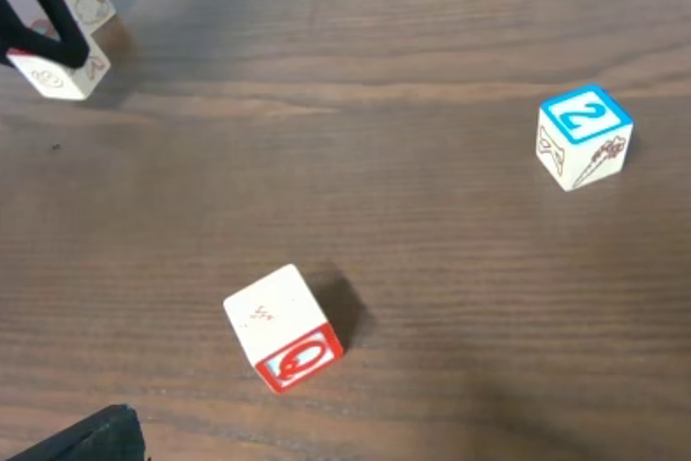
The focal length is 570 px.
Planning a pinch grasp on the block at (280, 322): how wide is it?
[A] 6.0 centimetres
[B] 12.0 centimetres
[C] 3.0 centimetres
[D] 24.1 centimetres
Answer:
C
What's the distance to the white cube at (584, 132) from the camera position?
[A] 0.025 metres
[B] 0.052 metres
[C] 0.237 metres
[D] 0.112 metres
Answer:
C
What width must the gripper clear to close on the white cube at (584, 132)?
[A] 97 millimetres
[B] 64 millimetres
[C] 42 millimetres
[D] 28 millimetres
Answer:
C
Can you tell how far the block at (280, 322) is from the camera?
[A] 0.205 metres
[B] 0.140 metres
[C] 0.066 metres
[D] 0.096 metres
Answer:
A
